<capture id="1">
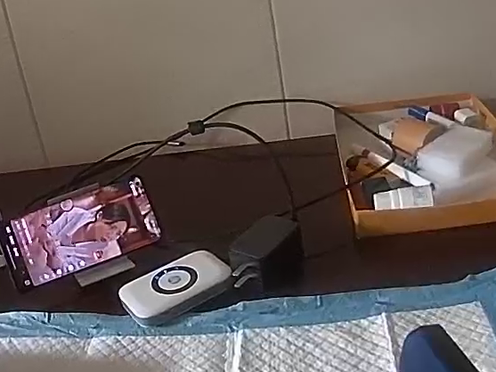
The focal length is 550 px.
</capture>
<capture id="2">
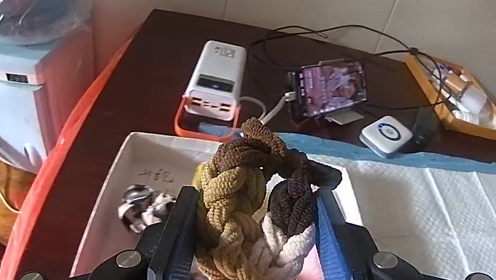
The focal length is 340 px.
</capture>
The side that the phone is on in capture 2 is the right.
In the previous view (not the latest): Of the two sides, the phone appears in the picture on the left.
